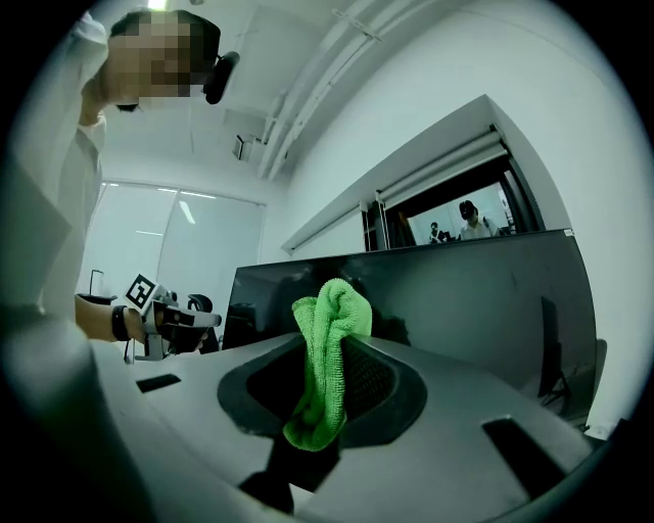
1. Would the bunched green cloth located at <327, 347> be more than 0.04 meters from the camera in this shot?
Yes.
2. Would point <273, 174> be more than 4 meters from the camera in this shot?
No.
3. Would point <216, 276> be more than 1.2 meters from the camera in this shot?
Yes.
